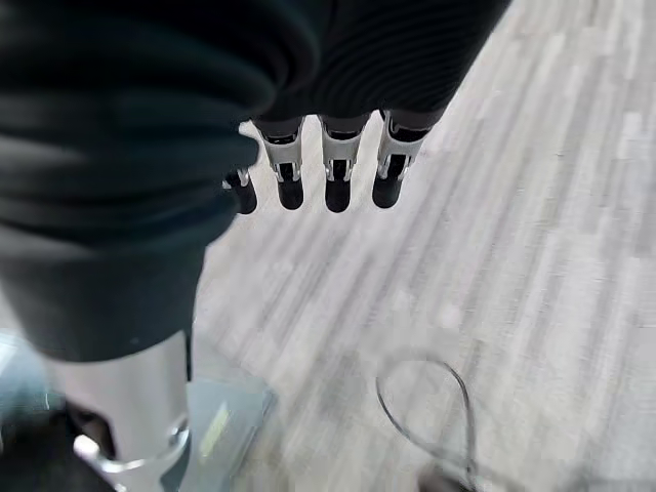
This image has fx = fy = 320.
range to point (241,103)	6.2 cm.
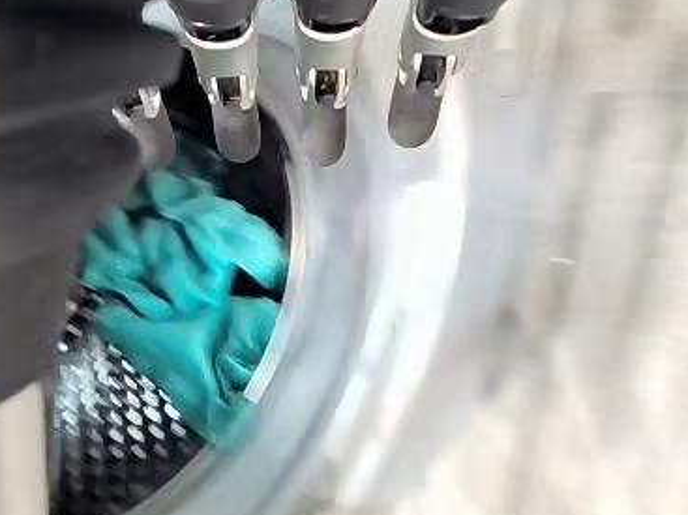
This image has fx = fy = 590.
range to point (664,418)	60.4 cm.
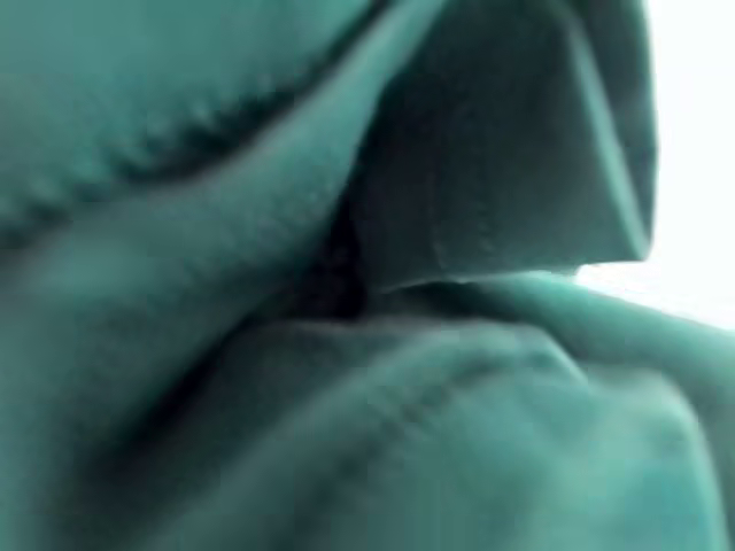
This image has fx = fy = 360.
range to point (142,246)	7.2 cm.
